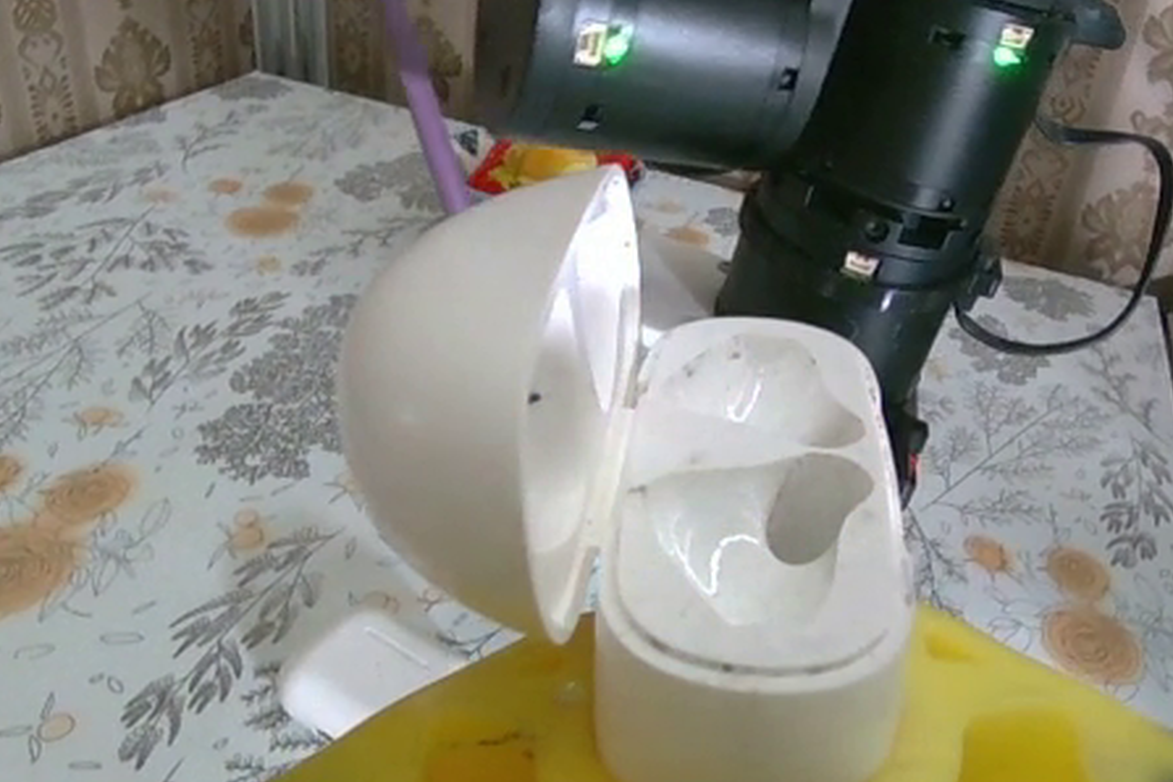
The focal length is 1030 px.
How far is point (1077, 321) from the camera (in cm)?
64.1
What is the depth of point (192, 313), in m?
0.507
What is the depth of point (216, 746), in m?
0.310
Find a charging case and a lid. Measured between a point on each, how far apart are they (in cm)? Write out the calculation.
Charging case: at (520, 447), depth: about 5.8 cm
Lid: at (486, 376), depth: about 5.9 cm
Difference across the image: about 0.4 cm
Depth difference = 5.9 - 5.8 = 0.1 cm
Straight-line distance = sqrt(difference across the image^2 + depth difference^2) = sqrt(0.4^2 + 0.1^2) = 0.4 cm
